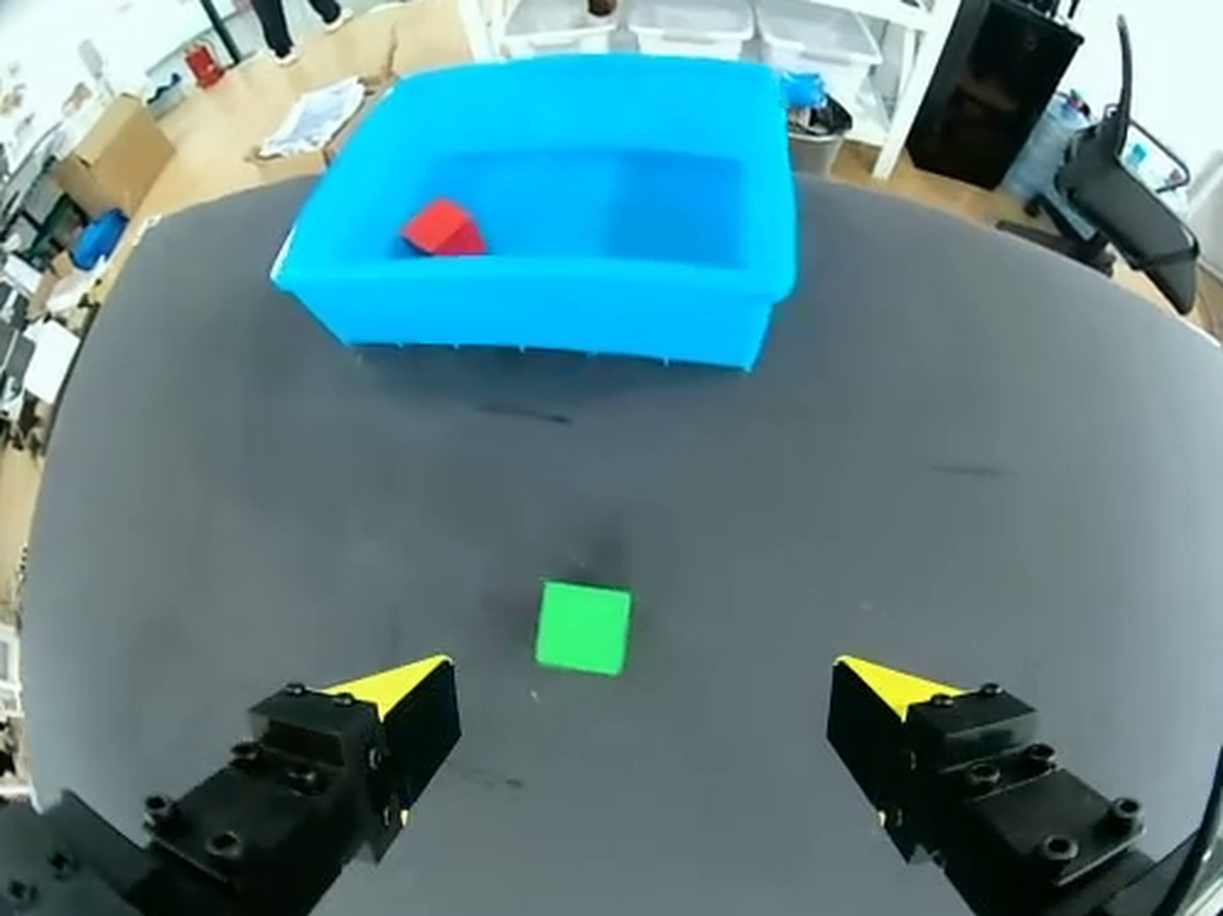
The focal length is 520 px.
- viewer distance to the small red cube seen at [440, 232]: 22 centimetres
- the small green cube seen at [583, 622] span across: 3 centimetres
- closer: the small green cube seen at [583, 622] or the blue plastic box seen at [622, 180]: The small green cube
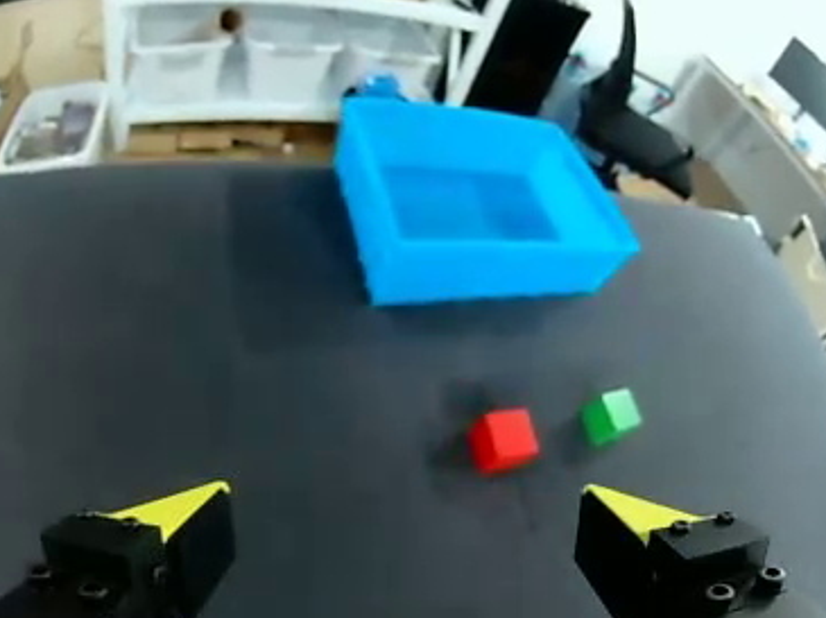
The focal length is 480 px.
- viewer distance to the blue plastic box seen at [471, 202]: 44 centimetres
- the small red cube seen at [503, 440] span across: 4 centimetres
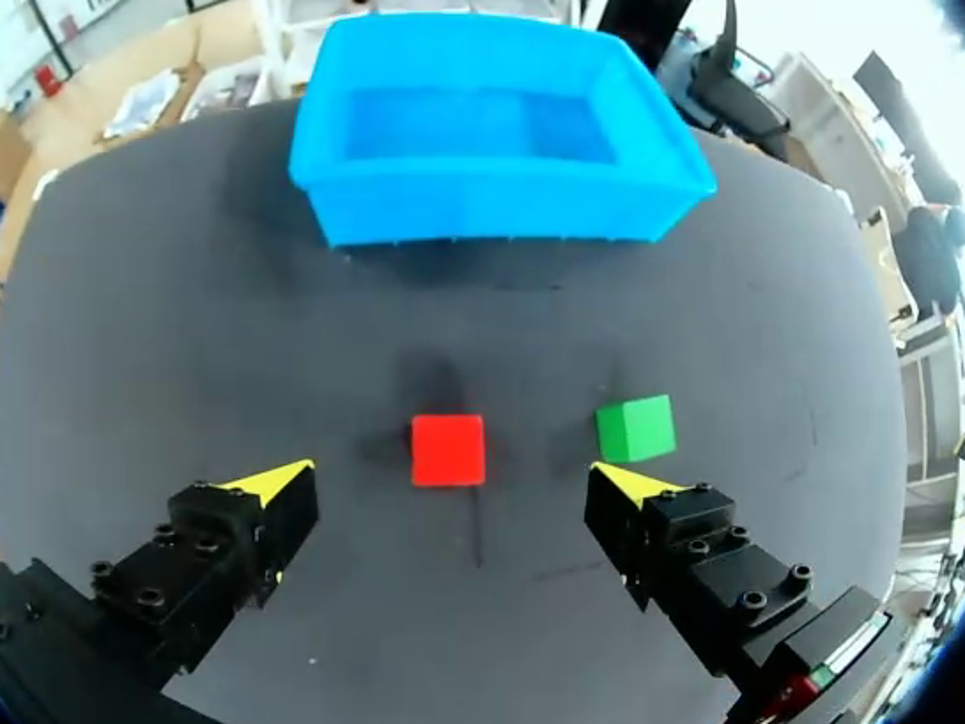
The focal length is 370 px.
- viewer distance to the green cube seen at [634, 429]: 16 centimetres
